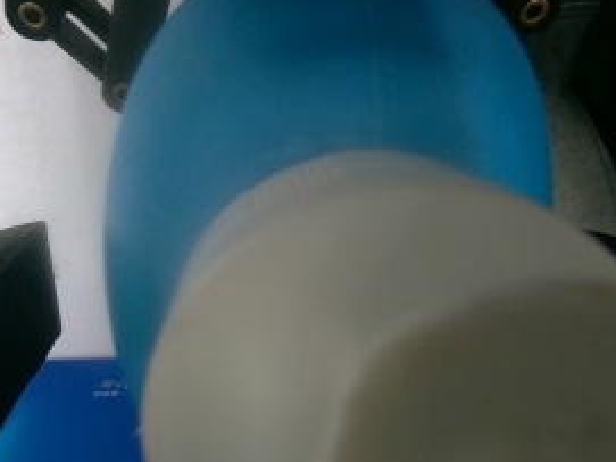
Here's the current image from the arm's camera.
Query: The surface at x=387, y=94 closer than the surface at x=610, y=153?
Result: yep
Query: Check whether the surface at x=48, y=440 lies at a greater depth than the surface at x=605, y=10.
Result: nope
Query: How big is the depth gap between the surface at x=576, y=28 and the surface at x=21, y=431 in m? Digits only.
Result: 0.140
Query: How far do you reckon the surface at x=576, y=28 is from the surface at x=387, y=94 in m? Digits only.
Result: 0.356
